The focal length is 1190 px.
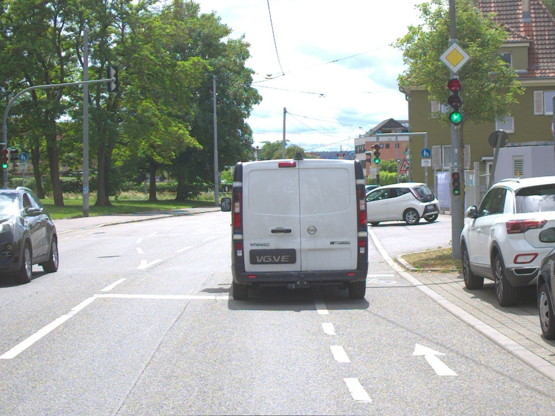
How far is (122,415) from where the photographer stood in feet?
26.7

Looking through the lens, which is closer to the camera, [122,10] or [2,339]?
[2,339]

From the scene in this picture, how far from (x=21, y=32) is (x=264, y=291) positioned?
197 feet

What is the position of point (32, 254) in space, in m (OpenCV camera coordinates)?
(-4.10, 0.77, 19.83)

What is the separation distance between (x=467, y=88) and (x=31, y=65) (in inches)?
2062

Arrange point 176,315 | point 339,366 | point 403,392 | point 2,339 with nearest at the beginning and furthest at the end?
point 403,392 < point 339,366 < point 2,339 < point 176,315

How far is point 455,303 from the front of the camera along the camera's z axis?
50.9 feet

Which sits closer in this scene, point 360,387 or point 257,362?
point 360,387

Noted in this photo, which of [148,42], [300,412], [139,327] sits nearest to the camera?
[300,412]

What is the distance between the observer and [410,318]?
14.1 metres

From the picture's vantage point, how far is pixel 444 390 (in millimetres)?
9074

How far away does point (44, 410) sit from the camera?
812 cm

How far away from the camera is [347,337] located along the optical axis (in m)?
12.3

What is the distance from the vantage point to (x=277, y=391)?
9.08 m

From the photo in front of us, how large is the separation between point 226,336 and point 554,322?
11.1 feet

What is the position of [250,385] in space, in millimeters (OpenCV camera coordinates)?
(-208, 1393, 9370)

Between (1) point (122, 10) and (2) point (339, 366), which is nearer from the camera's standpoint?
(2) point (339, 366)

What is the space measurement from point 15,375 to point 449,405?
3.54 meters

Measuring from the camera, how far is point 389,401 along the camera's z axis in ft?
28.3

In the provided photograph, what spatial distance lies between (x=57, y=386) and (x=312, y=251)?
6.81m

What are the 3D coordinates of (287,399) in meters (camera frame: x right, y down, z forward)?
(0.07, 1.40, 8.75)

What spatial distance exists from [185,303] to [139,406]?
7.72 m

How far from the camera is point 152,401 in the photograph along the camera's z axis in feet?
28.1
